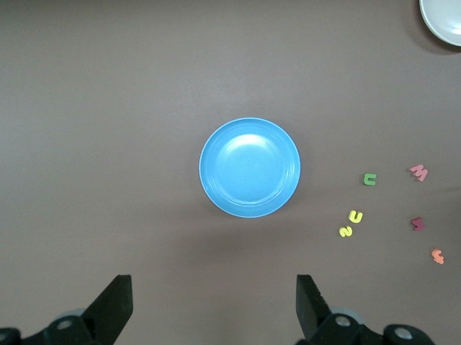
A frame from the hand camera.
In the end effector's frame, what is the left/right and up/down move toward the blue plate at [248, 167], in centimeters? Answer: It's 4.2 centimeters to the right and 4.3 centimeters up.
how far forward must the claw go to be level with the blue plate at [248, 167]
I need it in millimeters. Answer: Roughly 405 millimeters.
